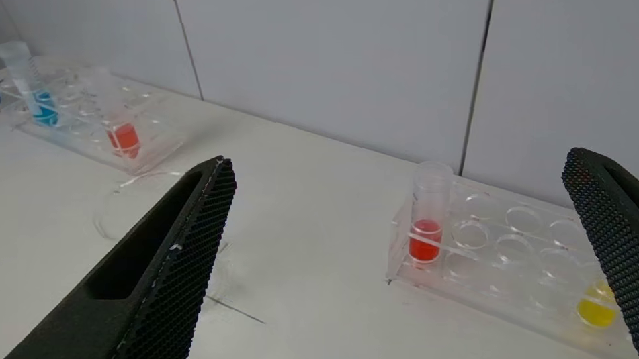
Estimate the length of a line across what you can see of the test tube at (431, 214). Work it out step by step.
Real span ≈ 2.9 cm
Opposite edges: (411, 210), (446, 217)
Apparent span = √((446 − 411)² + (217 − 210)²) = 36 px
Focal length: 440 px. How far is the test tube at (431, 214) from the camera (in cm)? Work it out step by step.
Distance = focal length × real span / apparent span = 440 × 2.9 / 36 = 35.4 cm
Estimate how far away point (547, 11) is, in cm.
37.9
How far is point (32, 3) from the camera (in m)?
0.70
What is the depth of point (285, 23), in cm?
50.8
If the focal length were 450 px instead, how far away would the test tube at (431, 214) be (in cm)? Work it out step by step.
Distance = focal length × real span / apparent span = 450 × 2.9 / 36 = 36.2 cm
